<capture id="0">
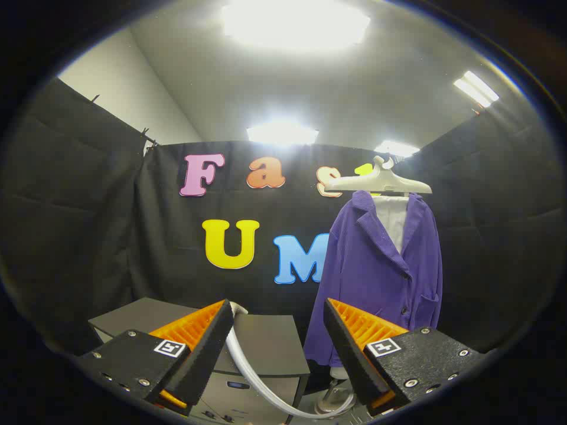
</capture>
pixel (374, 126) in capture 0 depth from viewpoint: 2625 millimeters
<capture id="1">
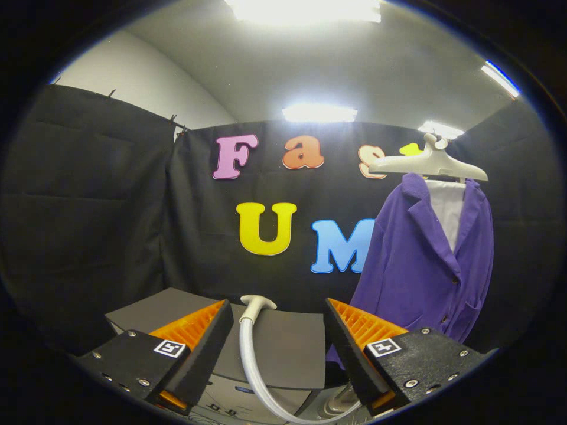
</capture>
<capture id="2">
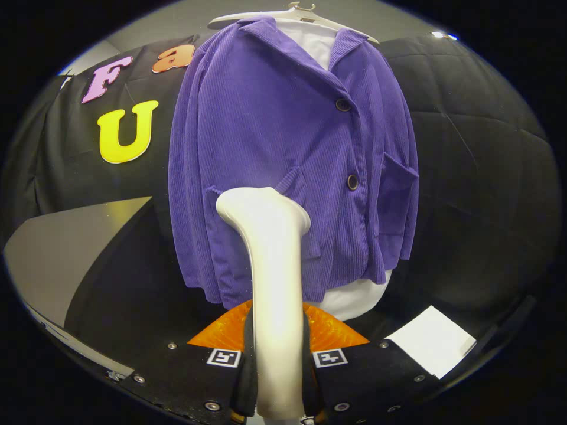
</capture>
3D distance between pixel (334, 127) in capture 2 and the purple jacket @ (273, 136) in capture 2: 83 millimeters
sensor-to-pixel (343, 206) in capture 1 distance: 927 millimeters
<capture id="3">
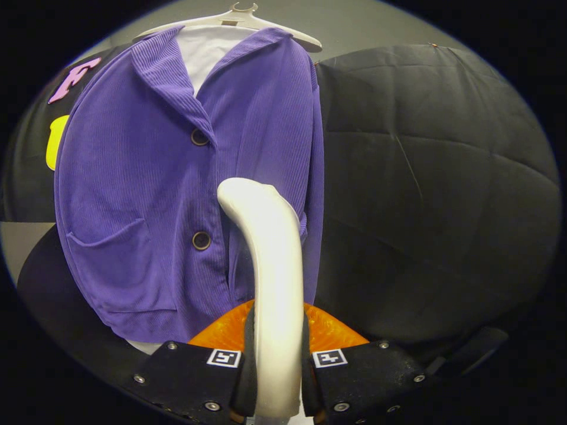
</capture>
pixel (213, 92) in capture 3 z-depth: 166 millimeters
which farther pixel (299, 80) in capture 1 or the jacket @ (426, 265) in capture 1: pixel (299, 80) in capture 1
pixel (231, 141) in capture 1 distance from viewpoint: 1007 millimeters
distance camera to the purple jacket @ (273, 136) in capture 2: 223 millimeters
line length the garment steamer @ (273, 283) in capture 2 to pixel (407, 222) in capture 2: 309 millimeters
